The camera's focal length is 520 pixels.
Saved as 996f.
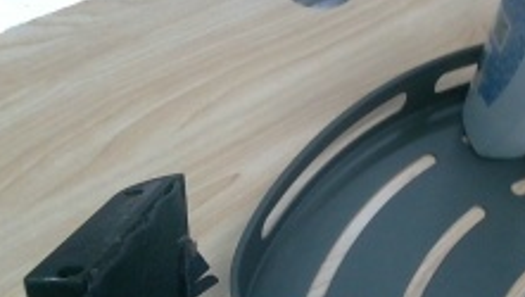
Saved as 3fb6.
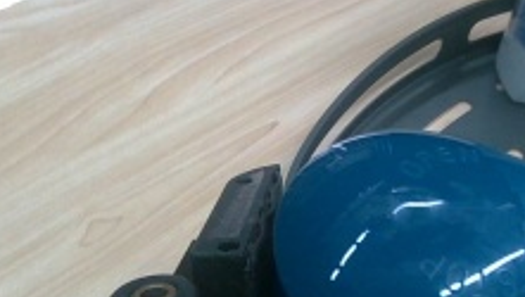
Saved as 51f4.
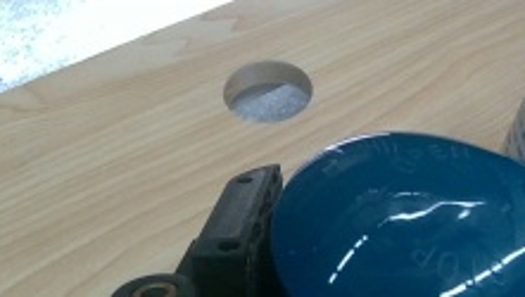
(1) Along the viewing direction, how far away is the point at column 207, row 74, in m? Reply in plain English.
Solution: 0.311 m, roughly.
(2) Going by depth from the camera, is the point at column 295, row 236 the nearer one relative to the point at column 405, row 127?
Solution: Yes
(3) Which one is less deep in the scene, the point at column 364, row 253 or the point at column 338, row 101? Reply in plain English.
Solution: The point at column 364, row 253, by the look of it.
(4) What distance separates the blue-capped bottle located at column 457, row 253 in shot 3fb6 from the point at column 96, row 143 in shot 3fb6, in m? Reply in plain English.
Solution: Somewhere around 0.245 m.
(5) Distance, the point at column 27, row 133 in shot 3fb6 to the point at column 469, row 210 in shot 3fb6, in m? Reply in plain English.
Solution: Around 0.270 m, point to point.
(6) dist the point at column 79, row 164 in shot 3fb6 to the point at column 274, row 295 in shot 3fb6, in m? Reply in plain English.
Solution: Somewhere around 0.211 m.
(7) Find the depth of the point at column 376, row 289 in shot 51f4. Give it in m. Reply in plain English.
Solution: 0.065 m, roughly.
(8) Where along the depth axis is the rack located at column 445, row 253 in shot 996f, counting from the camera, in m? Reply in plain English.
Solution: 0.237 m, roughly.
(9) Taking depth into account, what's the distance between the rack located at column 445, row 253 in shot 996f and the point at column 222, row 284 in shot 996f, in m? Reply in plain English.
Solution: Just about 0.107 m.
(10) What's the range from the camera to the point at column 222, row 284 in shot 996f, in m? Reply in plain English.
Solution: 0.237 m or so.
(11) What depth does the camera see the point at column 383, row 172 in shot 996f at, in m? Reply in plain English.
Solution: About 0.269 m from the camera.
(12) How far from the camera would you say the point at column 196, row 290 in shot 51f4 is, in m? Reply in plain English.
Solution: 0.075 m.
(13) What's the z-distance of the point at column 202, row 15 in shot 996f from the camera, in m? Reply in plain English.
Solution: The camera is 0.367 m from the point at column 202, row 15 in shot 996f.
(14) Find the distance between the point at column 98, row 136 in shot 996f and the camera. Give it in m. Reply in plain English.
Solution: Around 0.301 m.
